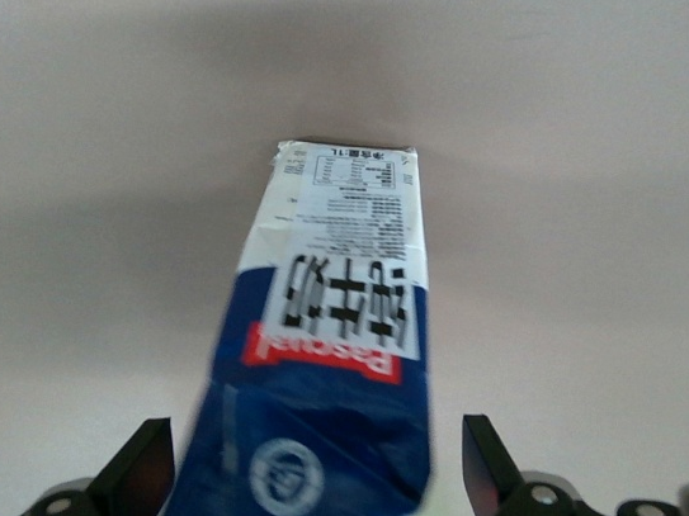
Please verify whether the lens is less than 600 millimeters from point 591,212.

yes

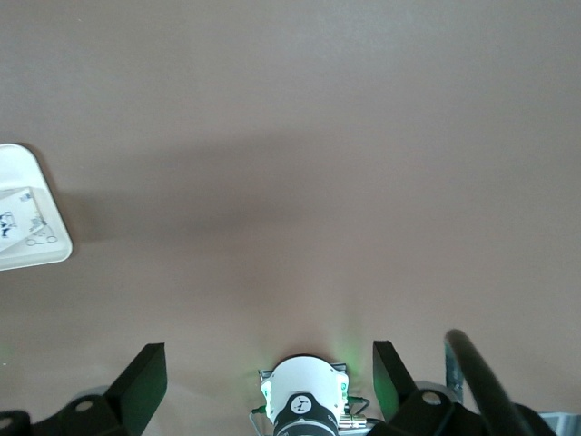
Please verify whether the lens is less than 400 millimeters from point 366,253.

no

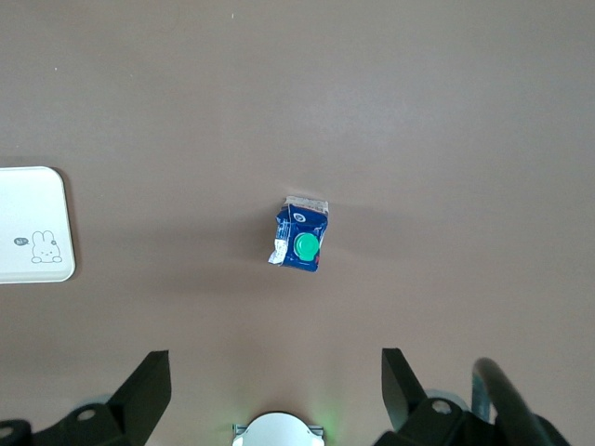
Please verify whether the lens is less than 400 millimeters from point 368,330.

no

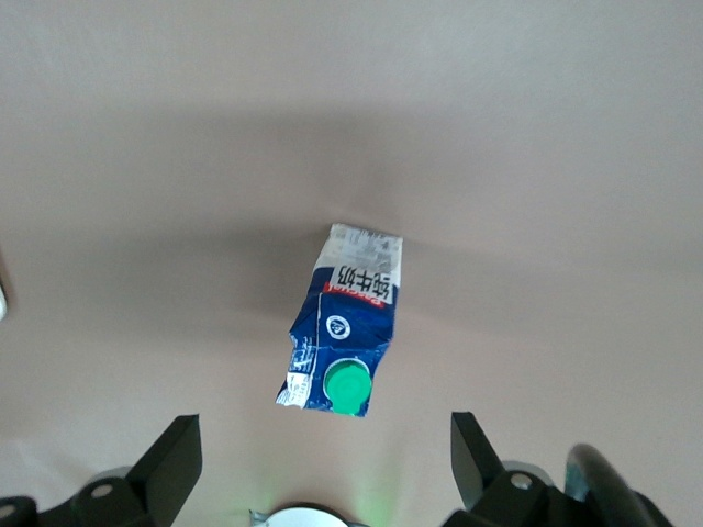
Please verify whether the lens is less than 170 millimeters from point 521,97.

no

